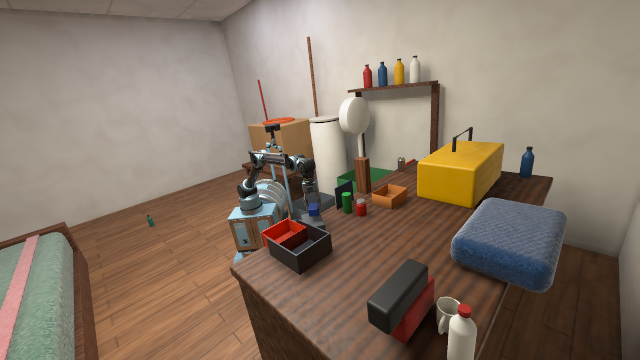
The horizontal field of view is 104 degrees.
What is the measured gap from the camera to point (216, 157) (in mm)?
5420

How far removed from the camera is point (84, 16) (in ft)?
12.227

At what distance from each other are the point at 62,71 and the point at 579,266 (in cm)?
641.4

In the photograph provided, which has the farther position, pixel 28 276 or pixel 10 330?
pixel 28 276

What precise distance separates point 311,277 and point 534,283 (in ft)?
2.749

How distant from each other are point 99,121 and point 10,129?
0.942m

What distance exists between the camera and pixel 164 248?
304.1 cm

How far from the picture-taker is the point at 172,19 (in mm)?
4470

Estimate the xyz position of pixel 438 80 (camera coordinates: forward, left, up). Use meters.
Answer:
(2.538, -1.186, 0.996)

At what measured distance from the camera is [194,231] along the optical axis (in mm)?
3342

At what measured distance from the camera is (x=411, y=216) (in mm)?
1528

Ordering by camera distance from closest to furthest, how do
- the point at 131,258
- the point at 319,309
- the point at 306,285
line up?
the point at 319,309
the point at 306,285
the point at 131,258

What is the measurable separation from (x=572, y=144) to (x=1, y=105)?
6.374 metres

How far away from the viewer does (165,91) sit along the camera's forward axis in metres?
4.581

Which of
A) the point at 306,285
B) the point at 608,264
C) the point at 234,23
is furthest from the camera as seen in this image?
the point at 234,23

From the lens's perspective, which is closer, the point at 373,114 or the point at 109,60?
the point at 373,114

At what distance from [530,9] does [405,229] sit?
1.987m

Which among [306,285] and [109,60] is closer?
[306,285]

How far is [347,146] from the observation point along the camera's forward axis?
3709mm

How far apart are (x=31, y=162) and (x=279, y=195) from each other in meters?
3.848

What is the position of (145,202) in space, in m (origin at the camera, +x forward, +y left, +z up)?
(4.611, 3.174, -0.409)

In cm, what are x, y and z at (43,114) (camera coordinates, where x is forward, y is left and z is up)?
(361.3, 394.0, 93.3)

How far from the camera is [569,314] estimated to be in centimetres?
164.3
